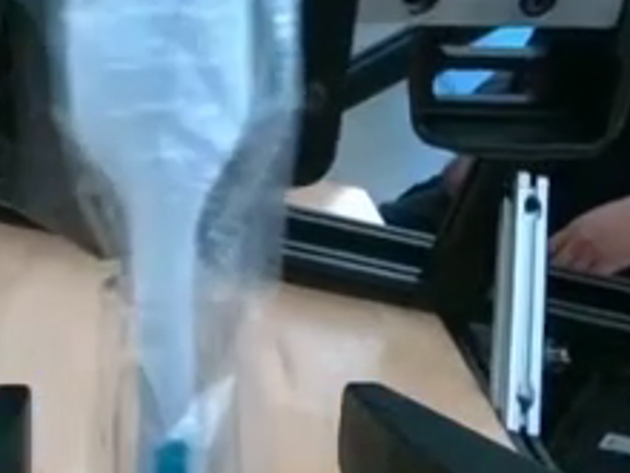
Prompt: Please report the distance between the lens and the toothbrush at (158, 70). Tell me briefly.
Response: Depth: 2.7 inches.

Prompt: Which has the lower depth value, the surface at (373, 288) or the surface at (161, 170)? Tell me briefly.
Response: The surface at (161, 170), it seems.

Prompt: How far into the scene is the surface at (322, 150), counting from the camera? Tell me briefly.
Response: Somewhere near 6.3 inches.

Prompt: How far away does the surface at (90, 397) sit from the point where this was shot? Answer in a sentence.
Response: I'd say 16.6 inches.

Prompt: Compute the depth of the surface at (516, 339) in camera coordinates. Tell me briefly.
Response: 22.1 inches from the camera.

